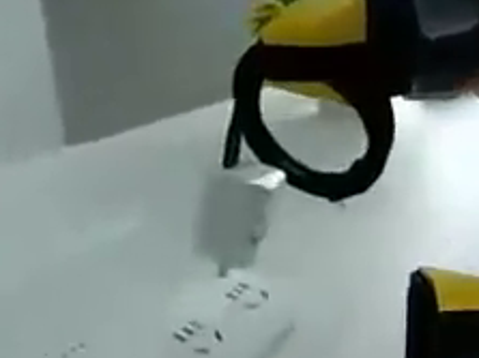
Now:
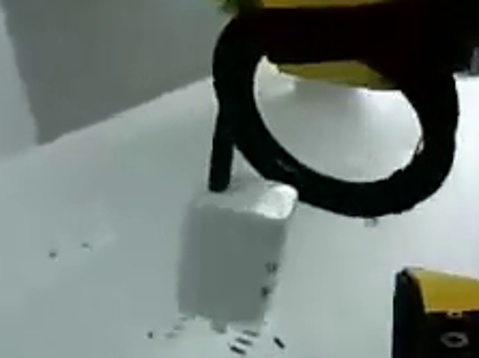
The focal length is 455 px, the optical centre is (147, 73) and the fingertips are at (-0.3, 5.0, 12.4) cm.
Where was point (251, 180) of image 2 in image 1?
[251, 163]
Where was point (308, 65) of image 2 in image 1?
[291, 83]
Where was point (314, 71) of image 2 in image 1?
[296, 88]
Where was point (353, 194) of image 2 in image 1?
[322, 180]
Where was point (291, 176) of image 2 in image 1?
[280, 163]
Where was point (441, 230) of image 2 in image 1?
[416, 220]
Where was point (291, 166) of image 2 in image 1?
[281, 155]
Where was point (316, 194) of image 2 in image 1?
[295, 177]
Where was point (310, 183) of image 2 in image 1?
[292, 169]
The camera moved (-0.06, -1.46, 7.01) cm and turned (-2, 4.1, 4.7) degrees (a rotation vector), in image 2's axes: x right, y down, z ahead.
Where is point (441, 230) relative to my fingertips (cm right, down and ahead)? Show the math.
Match in image 1: (416, 220)
Lens distortion: too large to triangulate
Estimated depth ≈ 24.9 cm
Right of the camera ≈ 20.0 cm
Down from the camera ≈ 10.7 cm
Offset = (right, down, depth) - fingertips = (20.0, 10.7, 24.9) - (-0.3, 5.0, 12.4) = (20.3, 5.7, 12.5) cm
Is that point where the fingertips would close? no
